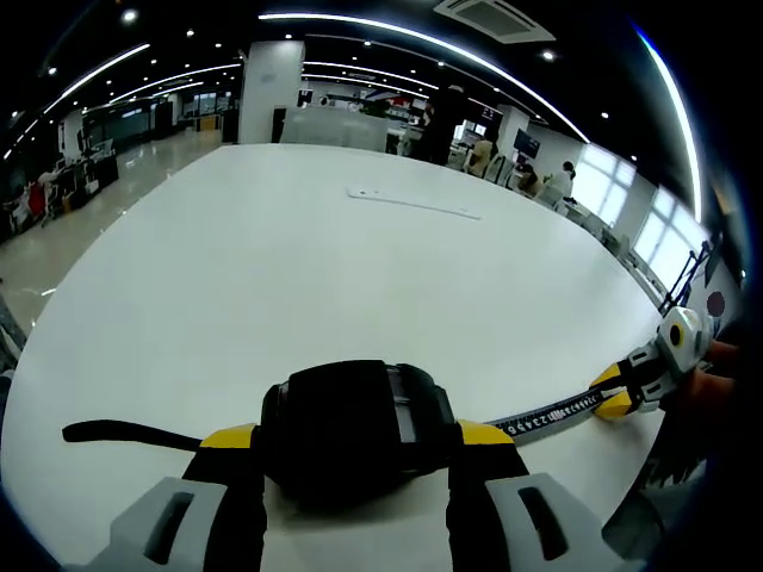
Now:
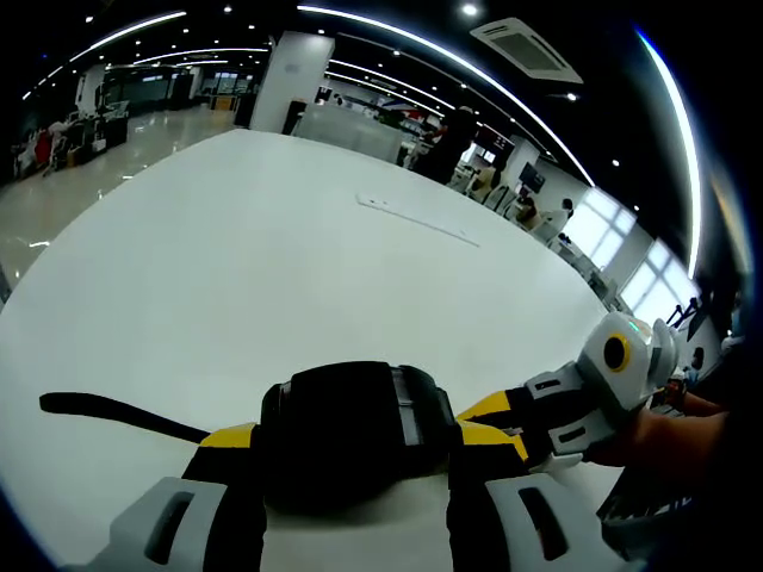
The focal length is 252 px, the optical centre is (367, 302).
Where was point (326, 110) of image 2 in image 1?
[308, 112]
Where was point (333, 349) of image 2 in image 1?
[338, 348]
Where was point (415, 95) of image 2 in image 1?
[395, 82]
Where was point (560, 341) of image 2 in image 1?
[579, 305]
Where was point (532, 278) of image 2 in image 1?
[541, 245]
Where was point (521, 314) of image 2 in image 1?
[535, 283]
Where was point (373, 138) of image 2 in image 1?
[360, 131]
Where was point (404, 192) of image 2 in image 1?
[398, 178]
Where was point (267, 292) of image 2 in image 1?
[267, 300]
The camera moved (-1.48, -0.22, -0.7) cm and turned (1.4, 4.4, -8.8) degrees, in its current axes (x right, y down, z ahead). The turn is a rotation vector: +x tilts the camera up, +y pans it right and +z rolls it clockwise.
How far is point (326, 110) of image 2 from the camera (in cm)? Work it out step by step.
Match in image 1: (308, 112)
Lens distortion: too large to triangulate
Depth by eye ≈ 86.6 cm
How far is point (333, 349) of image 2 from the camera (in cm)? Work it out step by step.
Match in image 1: (338, 348)
Lens distortion: small
With the camera's turn undone = (338, 348) rotated by (-1.4, -4.4, 8.8) degrees = (311, 348)
Shift in x = 311 − 333 = -22 px
Pixels from centre = 311 − 367 = -56 px
Depth = (focal length × move right − pixels from centre × move ahead) ÷ shift = (252 × (-1.48) − (-56) × (-0.7)) ÷ (-22) = (-372.96 − 39.2) ÷ (-22) = -412.16 ÷ (-22) = 18.7 cm
